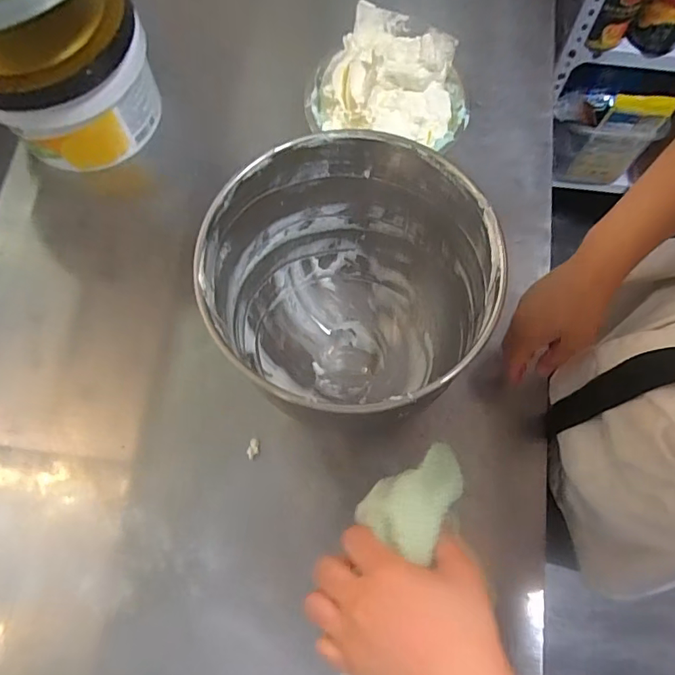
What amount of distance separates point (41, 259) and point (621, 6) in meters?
1.006

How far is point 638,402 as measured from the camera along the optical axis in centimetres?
37.2

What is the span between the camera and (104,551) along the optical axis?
484 millimetres

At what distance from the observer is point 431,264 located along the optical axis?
493 millimetres

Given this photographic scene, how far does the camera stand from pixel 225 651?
0.439 metres

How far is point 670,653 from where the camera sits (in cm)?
103.4

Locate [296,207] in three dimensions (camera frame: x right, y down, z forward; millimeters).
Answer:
(-37, -115, 472)

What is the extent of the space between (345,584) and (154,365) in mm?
364

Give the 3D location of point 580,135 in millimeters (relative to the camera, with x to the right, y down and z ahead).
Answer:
(531, -429, 1113)

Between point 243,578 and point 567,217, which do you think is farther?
point 567,217

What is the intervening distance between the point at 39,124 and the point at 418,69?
1.361 feet

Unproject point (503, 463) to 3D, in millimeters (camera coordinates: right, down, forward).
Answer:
(180, 140, 509)

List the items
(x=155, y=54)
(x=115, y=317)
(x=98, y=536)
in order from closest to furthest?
(x=98, y=536) → (x=115, y=317) → (x=155, y=54)

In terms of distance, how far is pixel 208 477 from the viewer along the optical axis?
511 mm

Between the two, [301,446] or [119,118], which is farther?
[119,118]

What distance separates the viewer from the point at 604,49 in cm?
96.3

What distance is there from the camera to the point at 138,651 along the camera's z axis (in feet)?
1.456

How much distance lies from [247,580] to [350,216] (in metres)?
0.375

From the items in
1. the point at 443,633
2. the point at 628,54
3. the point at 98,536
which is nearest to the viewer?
the point at 443,633

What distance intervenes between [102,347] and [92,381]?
0.040m

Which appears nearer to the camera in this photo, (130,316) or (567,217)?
(130,316)

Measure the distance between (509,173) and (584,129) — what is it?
1.982ft

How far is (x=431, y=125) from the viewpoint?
1.929 feet
